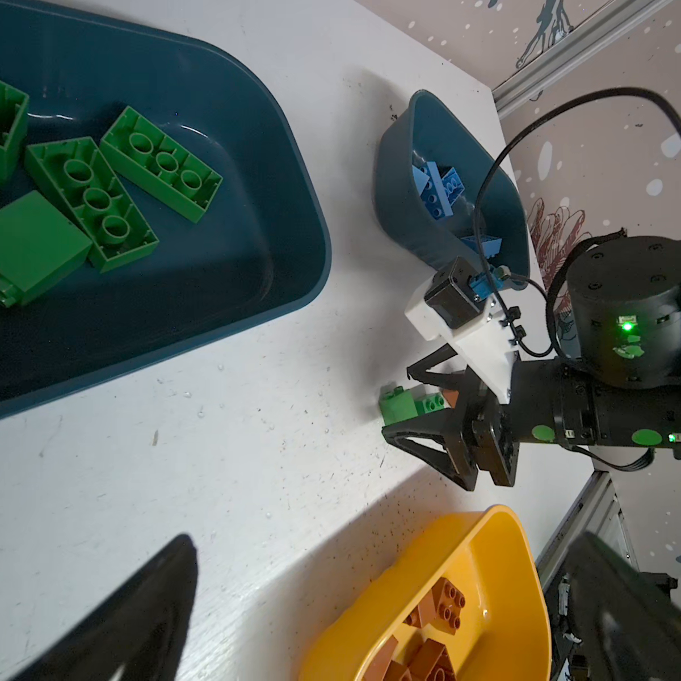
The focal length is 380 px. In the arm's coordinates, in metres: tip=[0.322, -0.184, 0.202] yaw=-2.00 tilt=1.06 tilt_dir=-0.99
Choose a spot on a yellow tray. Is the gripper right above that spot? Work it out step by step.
Yellow tray: at (504, 637)
Going straight down, the gripper lands at: (152, 517)
Gap right in the image ~ 0.334 m
Gap up in the image ~ -0.115 m
Image right, in the arm's axes = (cos(yaw), sin(yaw)) = (cos(-2.00), sin(-2.00)) = (-0.416, -0.909)
Image up, in the arm's axes = (-sin(yaw), cos(yaw)) = (0.909, -0.416)
Move = gap right * image right + gap up * image up = 0.334 * (-0.416, -0.909) + (-0.115) * (0.909, -0.416) = (-0.243, -0.256) m
New position = tip + move = (0.322, -0.184) + (-0.243, -0.256) = (0.079, -0.440) m
Length of the move = sqrt((-0.243)**2 + (-0.256)**2) = 0.353 m
Lined up (within 0.02 m)? 0.353 >= 0.02, so no
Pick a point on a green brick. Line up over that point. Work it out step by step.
Green brick: at (23, 247)
Going straight down, the gripper lands at: (152, 517)
Gap right in the image ~ -0.086 m
Gap up in the image ~ 0.113 m
Image right, in the arm's axes = (cos(yaw), sin(yaw)) = (cos(-2.00), sin(-2.00)) = (-0.416, -0.909)
Image up, in the arm's axes = (-sin(yaw), cos(yaw)) = (0.909, -0.416)
Move = gap right * image right + gap up * image up = -0.086 * (-0.416, -0.909) + 0.113 * (0.909, -0.416) = (0.138, 0.031) m
New position = tip + move = (0.322, -0.184) + (0.138, 0.031) = (0.460, -0.153) m
Length of the move = sqrt(0.138**2 + 0.031**2) = 0.141 m
Lined up before the move (within 0.02 m)? 0.141 >= 0.02, so no
